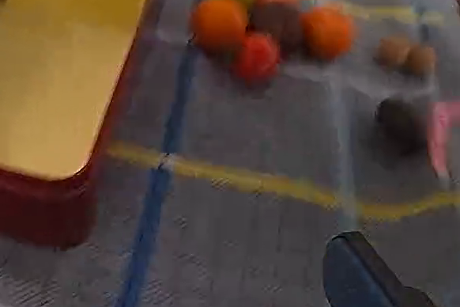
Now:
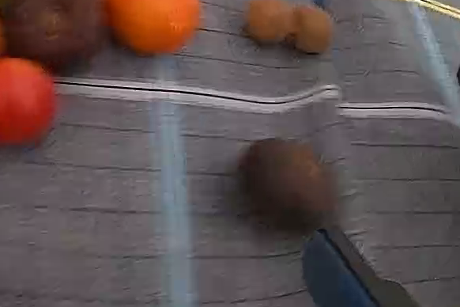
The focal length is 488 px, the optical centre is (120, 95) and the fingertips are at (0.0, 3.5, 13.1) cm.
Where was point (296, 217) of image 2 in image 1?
[410, 144]
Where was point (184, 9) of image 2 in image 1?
[349, 36]
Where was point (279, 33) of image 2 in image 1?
[398, 62]
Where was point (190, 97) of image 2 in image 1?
[348, 83]
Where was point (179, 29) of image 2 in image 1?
[346, 45]
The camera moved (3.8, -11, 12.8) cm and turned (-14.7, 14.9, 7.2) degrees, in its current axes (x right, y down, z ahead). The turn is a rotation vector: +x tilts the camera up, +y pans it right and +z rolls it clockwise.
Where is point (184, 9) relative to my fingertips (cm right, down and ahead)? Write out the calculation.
Match in image 1: (349, 36)
Lens distortion: too large to triangulate
Depth ≈ 19.9 cm
Right of the camera = (x - centre x) · depth / focal length = (184 - 120) · 19.9 / 488 = 2.6 cm
Down from the camera = (y - centre y) · depth / focal length = (9 - 95) · 19.9 / 488 = -3.5 cm
Offset = (right, down, depth) - fingertips = (2.6, -3.5, 19.9) - (0.0, 3.5, 13.1) = (2.6, -7.0, 6.8) cm
Would closing now pinch that exact spot? no
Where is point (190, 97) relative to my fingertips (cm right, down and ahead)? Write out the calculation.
Match in image 1: (348, 83)
Lens distortion: significant, but it mostly cancels in the depth
Corrected for the turn = (348, 83) rotated by (14.7, -14.9, -7.2) degrees = (203, -60)
Parallax in y = -60 - 97 = -157 px
Pixels from centre = -60 - 95 = -155 px
Depth = (focal length · move down - pixels from centre · move ahead) / parallax = (488 · (-11) - (-155) · 12.8) / (-157) = (-5368 - (-1984)) / (-157) = -3384 / (-157) = 21.6 cm
Right of the camera = (x - centre x) · depth / focal length = (190 - 120) · 21.6 / 488 = 3.1 cm
Down from the camera = (y - centre y) · depth / focal length = (97 - 95) · 21.6 / 488 = 0.1 cm
Offset = (right, down, depth) - fingertips = (3.1, 0.1, 21.6) - (0.0, 3.5, 13.1) = (3.1, -3.4, 8.5) cm
Would closing now pinch that exact spot? no
